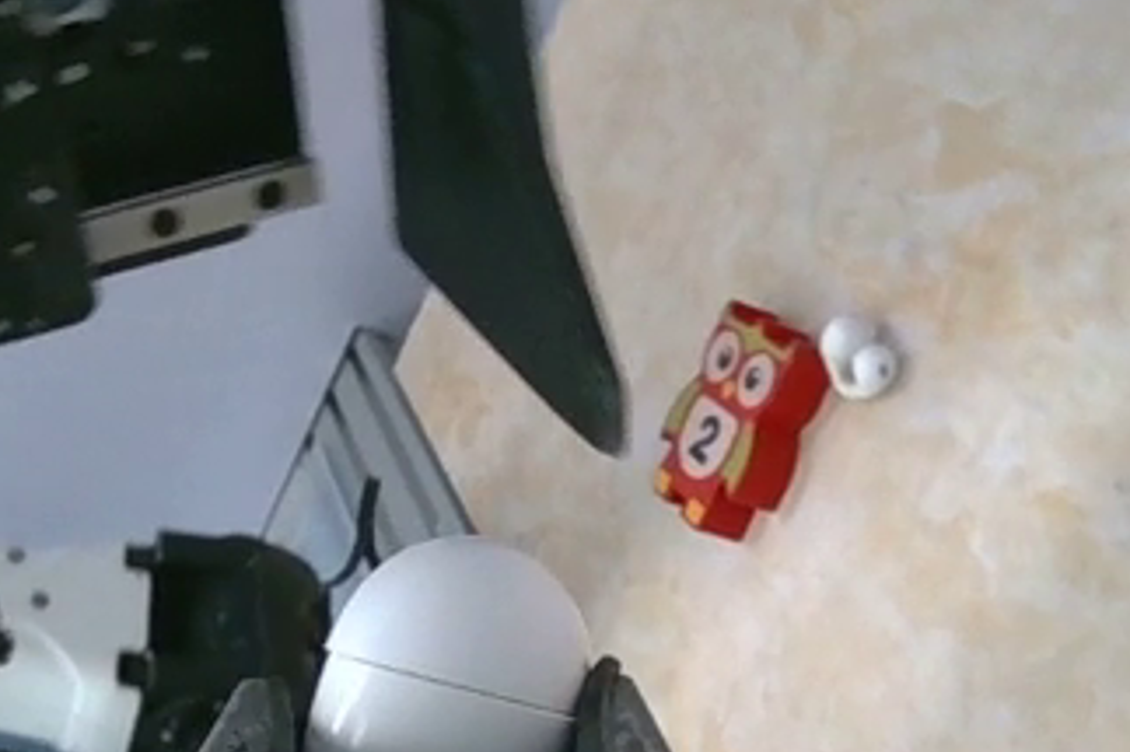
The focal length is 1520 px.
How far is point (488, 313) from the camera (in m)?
0.246
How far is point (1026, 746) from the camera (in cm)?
37.5
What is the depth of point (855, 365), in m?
0.451
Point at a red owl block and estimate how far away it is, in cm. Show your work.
Location: (746, 410)
Endpoints: (691, 526), (791, 326)
Apparent size = √((791 - 691)² + (526 - 326)²) = 224 px
Actual size ≈ 7.1 cm
Depth = focal length · actual size / apparent size = 1520 · 7.1 / 224 = 48.2 cm
